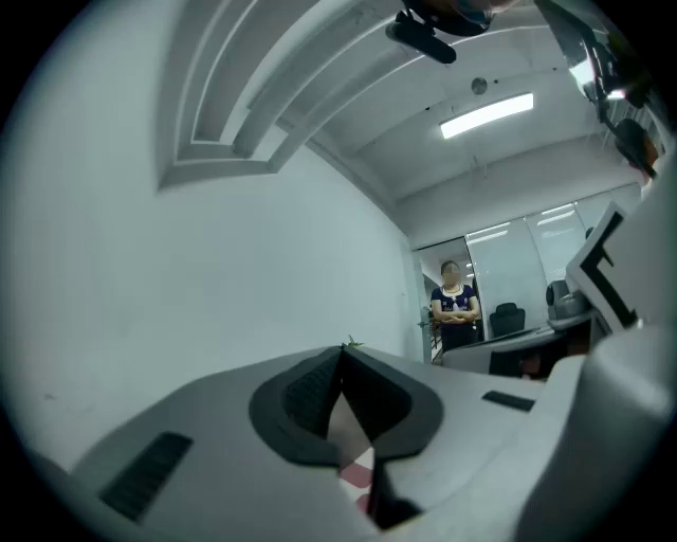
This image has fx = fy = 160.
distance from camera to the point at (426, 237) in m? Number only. 2.59
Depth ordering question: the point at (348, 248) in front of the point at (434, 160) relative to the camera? yep
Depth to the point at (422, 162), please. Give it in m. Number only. 2.13
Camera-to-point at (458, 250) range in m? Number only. 2.66
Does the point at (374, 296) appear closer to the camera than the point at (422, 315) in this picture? yep
